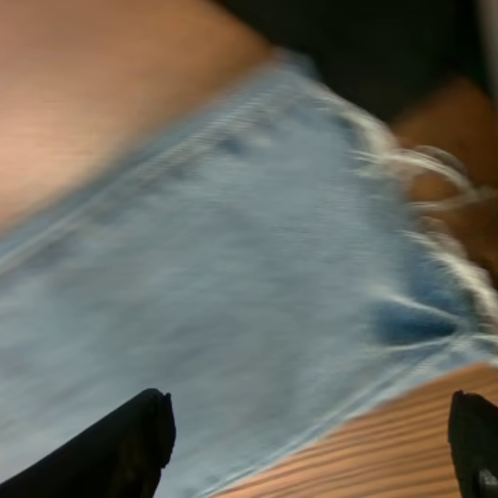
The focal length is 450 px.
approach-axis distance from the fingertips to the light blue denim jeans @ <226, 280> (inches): 3.1
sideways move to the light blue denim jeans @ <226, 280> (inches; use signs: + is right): -1.3
